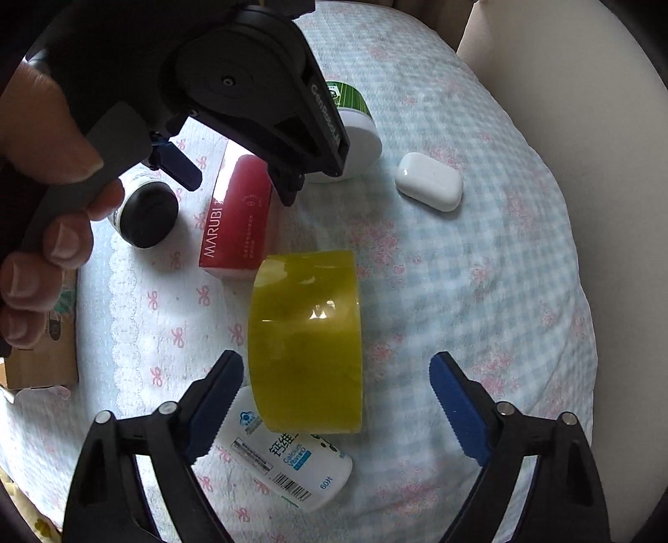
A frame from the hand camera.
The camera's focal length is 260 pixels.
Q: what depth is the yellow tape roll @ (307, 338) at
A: 0.088 metres
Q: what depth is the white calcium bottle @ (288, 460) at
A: 0.113 metres
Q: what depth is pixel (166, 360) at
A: 0.157 metres
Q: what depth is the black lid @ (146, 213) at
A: 0.141 metres
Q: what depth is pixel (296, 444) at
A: 0.121 metres
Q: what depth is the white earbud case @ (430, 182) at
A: 0.184 metres
